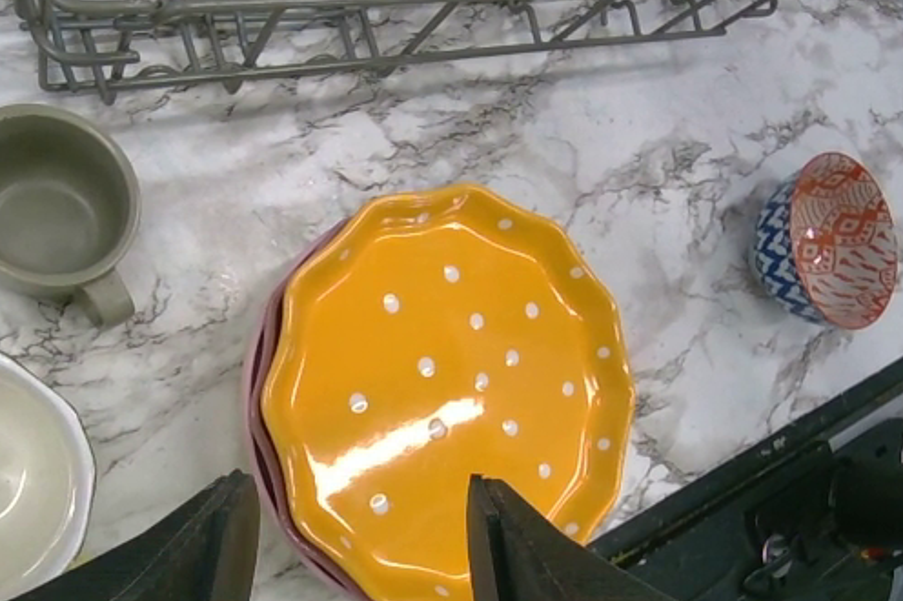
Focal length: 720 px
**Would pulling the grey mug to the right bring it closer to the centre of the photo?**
Yes

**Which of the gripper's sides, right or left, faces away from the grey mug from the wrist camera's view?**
Right

